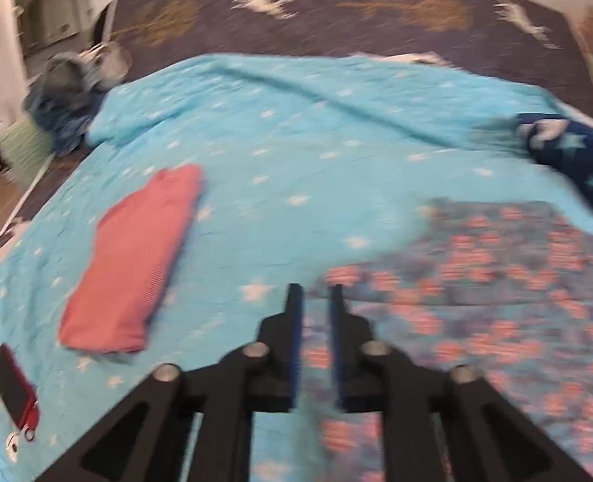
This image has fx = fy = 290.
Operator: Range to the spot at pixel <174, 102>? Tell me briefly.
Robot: I'd estimate 65.9 centimetres.
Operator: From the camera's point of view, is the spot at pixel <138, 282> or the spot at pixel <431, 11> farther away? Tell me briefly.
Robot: the spot at pixel <431, 11>
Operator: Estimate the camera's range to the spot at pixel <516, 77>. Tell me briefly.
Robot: About 58.4 centimetres from the camera.
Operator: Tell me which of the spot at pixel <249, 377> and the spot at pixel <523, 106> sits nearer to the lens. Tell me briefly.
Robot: That's the spot at pixel <249, 377>.
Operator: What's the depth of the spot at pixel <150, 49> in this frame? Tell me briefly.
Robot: Roughly 75.7 centimetres from the viewpoint.
